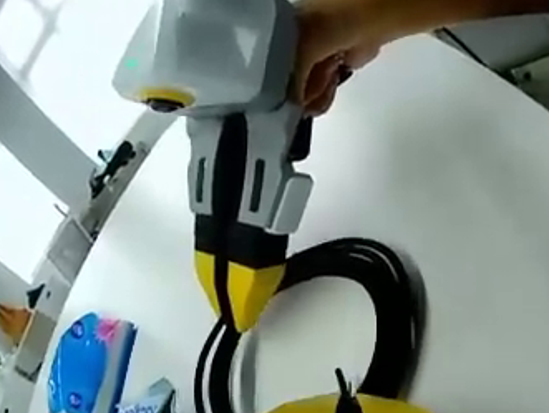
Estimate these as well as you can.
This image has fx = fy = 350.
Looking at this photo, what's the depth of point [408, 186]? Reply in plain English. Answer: The camera is 20.7 centimetres from point [408, 186].
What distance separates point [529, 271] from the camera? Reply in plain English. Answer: It's about 11.6 centimetres away.
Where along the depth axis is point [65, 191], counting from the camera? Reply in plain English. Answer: 288.2 centimetres, roughly.
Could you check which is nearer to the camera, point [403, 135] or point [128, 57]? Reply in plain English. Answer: Point [128, 57] is closer to the camera.
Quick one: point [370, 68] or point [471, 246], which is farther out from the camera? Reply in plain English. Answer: It's point [370, 68].
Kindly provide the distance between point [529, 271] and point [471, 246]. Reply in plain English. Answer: Somewhere around 3.4 centimetres.
